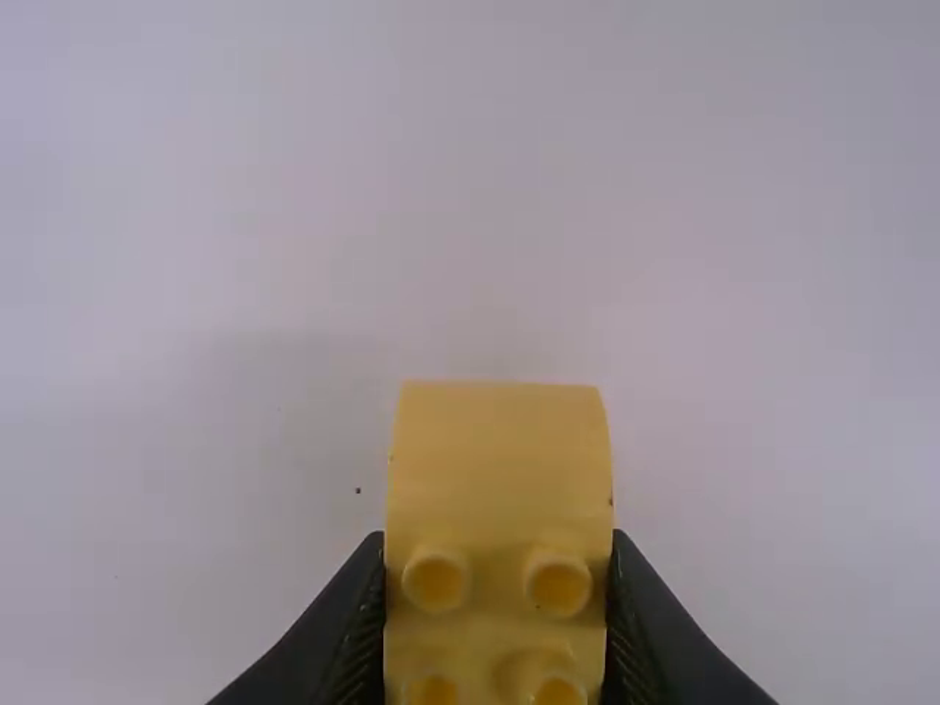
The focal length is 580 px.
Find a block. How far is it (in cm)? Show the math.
Location: (501, 520)
Edge pixels: (385, 542), (610, 545)
Size in pixels = √((610 - 385)² + (545 - 542)²) = 225 px
Real size ≈ 3.3 cm
Distance = focal length × real size / size in pixels = 580 × 3.3 / 225 = 8.5 cm
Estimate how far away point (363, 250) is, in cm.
15.2
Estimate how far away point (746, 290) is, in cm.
14.9
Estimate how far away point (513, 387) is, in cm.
10.3
